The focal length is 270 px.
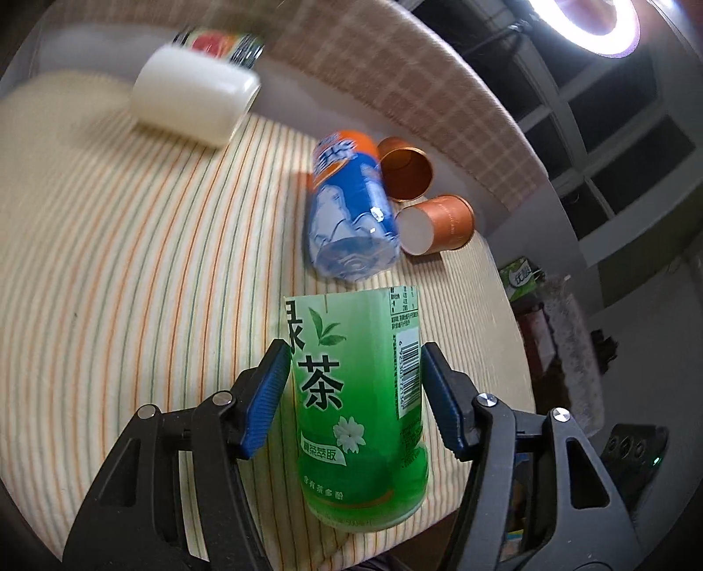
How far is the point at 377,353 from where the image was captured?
9.1 centimetres

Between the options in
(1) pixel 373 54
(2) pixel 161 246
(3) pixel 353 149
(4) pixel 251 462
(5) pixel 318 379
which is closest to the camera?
(5) pixel 318 379

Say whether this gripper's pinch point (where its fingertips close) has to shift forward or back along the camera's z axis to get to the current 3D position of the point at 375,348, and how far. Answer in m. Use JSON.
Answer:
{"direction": "back", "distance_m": 0.039}

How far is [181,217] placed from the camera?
153 mm

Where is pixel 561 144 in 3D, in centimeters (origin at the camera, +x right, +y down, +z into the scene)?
(131.7, -83.8, 116.1)

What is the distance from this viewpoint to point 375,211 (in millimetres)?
174

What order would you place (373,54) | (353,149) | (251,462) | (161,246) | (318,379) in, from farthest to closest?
(373,54) > (353,149) > (161,246) > (251,462) > (318,379)

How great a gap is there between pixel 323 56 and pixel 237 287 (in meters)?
0.27

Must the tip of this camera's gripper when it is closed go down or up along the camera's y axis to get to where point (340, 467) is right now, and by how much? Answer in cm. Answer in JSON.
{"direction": "down", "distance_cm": 3.9}

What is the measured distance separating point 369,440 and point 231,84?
232 millimetres

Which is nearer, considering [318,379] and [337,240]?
[318,379]

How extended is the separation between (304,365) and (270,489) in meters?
0.09

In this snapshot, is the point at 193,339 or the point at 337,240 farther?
the point at 337,240

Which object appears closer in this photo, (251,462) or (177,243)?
(251,462)

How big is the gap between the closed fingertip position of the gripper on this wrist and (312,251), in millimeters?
80

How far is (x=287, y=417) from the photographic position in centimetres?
14.0

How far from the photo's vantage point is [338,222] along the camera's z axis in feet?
0.55

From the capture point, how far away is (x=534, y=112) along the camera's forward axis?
0.99m

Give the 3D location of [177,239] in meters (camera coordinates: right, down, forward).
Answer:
(-0.111, -0.024, 0.145)

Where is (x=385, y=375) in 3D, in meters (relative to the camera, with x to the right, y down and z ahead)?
(0.012, 0.035, 0.091)

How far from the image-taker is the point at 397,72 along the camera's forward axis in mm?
257

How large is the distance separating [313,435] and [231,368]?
6.7 cm

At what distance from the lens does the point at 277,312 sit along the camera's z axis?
17.0 cm

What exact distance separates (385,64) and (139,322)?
0.34m

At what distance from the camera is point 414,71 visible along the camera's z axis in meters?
0.26

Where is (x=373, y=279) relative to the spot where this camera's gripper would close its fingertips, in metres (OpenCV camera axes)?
(0.019, -0.033, 0.111)

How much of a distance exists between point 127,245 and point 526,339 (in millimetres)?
844
